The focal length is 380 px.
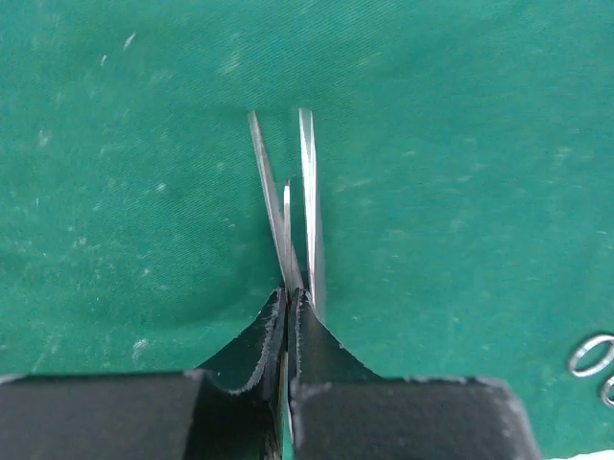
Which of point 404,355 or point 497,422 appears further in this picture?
point 404,355

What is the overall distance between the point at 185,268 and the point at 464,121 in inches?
4.42

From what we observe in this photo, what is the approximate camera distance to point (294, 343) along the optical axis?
0.092 meters

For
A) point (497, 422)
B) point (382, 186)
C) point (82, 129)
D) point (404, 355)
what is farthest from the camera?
point (404, 355)

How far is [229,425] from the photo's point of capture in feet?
0.151

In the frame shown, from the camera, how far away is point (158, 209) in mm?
127

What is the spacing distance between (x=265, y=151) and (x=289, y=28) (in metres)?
0.037

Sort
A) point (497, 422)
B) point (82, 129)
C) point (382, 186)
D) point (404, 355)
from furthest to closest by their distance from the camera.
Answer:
point (404, 355) > point (382, 186) > point (82, 129) > point (497, 422)

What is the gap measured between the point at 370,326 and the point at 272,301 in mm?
54

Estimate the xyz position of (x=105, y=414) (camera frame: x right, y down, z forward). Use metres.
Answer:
(-0.018, 0.015, 0.031)

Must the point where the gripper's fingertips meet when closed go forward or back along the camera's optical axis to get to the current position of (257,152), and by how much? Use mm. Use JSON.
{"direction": "back", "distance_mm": 25}

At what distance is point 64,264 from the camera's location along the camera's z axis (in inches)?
5.18

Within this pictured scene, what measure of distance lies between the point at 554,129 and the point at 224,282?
0.436 feet

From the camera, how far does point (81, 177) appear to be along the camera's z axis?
0.119 metres

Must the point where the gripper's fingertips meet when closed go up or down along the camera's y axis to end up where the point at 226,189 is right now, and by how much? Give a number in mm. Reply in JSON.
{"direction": "up", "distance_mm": 39}

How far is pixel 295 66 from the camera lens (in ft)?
0.370

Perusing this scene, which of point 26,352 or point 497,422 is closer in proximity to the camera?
point 497,422

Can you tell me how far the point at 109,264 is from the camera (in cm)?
13.4

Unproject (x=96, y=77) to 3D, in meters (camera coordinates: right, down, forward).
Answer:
(-0.063, -0.045, 0.107)

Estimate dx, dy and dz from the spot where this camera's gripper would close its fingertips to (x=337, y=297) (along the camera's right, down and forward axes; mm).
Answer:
(18, 2, 5)

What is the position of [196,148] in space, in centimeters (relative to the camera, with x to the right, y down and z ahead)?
(-3.8, -2.7, 12.0)

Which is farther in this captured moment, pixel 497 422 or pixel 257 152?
pixel 257 152

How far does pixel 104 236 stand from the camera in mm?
129

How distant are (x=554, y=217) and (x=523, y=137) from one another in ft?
0.129

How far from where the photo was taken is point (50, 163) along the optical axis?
11.6 cm

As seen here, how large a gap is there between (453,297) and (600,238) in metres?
0.066

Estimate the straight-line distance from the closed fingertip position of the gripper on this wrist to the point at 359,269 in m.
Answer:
0.028
